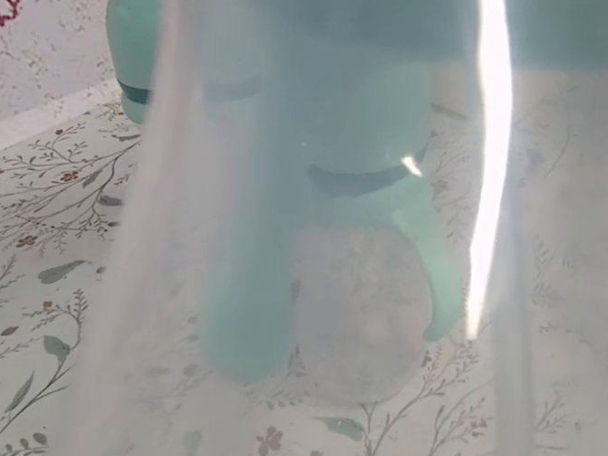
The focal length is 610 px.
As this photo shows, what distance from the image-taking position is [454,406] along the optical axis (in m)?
0.30

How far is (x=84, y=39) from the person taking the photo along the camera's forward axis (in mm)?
681

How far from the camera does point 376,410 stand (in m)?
0.31

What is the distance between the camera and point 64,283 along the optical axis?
44.9 cm
